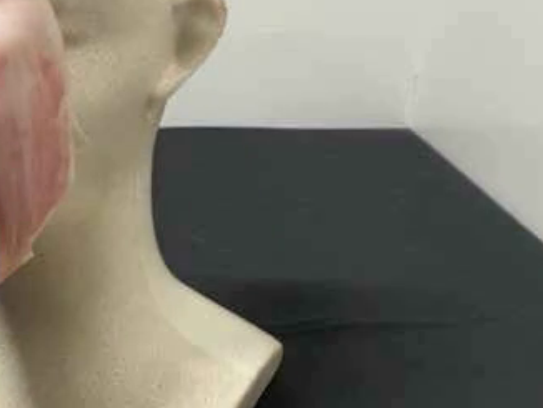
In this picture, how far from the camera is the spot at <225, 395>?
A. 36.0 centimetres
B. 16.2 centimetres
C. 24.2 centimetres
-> A.
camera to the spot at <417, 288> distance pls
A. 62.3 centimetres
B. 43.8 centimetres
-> A.
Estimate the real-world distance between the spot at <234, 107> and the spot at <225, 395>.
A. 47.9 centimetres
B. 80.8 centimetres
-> B.
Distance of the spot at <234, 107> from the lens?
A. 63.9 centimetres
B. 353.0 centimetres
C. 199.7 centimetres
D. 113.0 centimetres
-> D.
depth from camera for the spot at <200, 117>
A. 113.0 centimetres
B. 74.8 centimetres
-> A.
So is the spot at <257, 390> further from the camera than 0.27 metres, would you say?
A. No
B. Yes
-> B.
